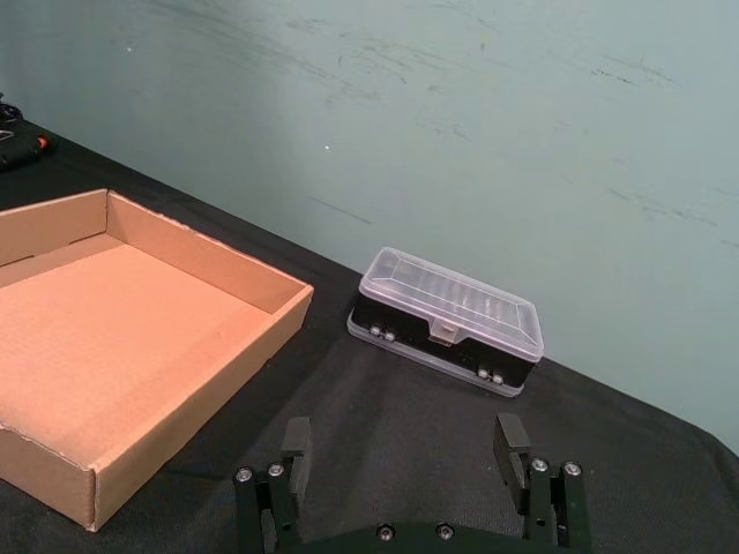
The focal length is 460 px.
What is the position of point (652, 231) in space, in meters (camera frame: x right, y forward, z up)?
(0.381, 0.604, 0.063)

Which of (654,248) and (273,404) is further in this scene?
(654,248)

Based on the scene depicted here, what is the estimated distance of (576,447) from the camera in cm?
34.9

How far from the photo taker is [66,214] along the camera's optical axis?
0.348m

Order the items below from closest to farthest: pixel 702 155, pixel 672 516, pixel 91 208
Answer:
pixel 672 516, pixel 91 208, pixel 702 155

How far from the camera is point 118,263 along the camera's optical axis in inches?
14.13

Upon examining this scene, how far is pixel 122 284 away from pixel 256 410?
152mm

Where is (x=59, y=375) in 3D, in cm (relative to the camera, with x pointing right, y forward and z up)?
(-17.4, 25.4, -5.5)

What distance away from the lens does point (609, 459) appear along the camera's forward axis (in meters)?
0.348

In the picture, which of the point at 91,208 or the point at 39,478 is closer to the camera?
the point at 39,478

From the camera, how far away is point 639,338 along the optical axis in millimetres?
661

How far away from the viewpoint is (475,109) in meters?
0.629

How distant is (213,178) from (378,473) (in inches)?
27.10

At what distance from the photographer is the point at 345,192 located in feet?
2.426

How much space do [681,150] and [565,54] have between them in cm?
18.8

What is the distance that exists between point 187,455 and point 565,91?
23.42 inches

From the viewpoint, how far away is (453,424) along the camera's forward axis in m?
0.327

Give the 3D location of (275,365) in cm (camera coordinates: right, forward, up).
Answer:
(-6.5, 32.0, -6.1)

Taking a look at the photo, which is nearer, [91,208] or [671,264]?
[91,208]

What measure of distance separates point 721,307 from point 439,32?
532 mm

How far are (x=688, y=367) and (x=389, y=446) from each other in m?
0.575

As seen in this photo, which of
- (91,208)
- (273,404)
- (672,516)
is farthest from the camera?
(91,208)

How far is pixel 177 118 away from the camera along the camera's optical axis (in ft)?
2.624
